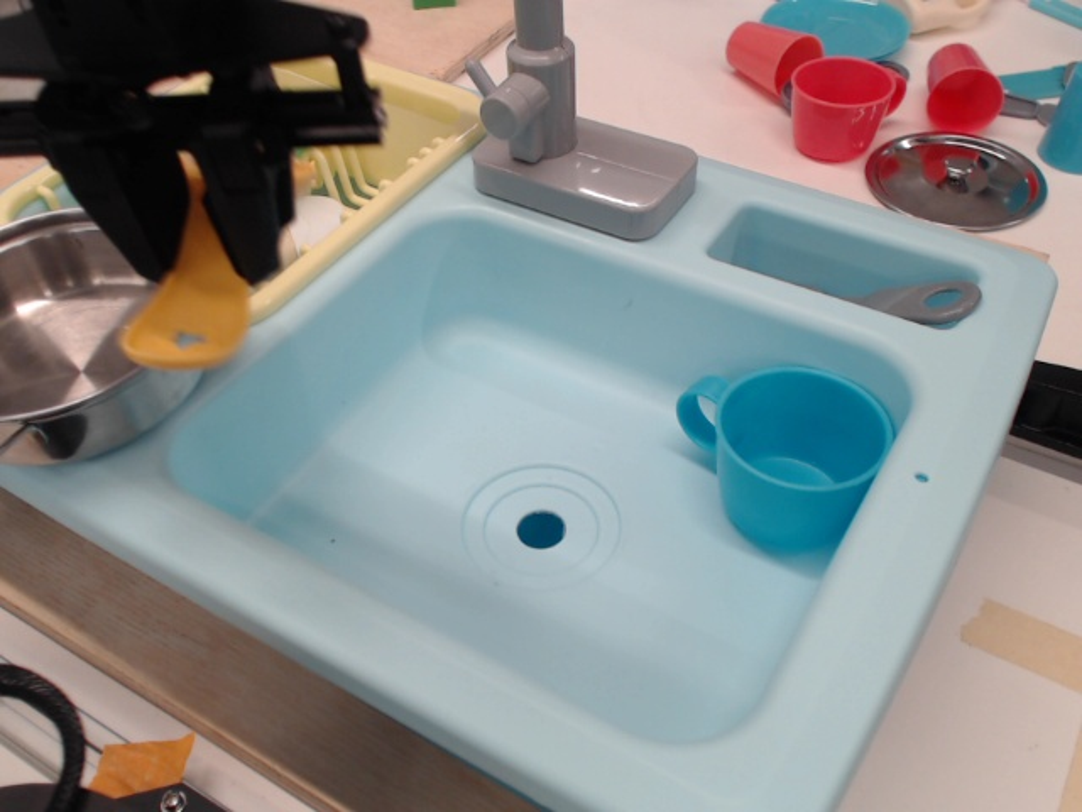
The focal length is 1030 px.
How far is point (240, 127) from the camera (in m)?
0.230
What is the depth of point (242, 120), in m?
0.231
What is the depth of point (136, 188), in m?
0.252
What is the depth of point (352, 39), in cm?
22.2
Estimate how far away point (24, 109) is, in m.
0.244
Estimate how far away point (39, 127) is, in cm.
23.4
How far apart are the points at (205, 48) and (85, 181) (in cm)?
4.6
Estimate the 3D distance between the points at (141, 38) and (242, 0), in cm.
2.9
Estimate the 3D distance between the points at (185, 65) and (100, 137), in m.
0.031
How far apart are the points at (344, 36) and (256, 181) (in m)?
0.041
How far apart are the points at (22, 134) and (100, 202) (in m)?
0.023
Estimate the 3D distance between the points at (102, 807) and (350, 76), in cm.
19.4
